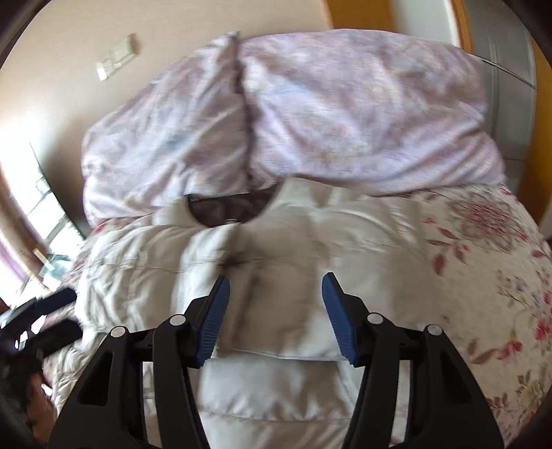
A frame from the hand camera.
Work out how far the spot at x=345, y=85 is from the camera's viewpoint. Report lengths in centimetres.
approx. 28.6 centimetres
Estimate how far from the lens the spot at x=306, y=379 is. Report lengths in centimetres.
approx. 14.3 centimetres
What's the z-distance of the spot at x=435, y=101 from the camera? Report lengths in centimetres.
approx. 25.3 centimetres
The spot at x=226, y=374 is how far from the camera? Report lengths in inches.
approx. 6.1 inches
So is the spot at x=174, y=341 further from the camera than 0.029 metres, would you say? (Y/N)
Y
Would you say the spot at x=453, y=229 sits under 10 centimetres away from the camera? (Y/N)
N
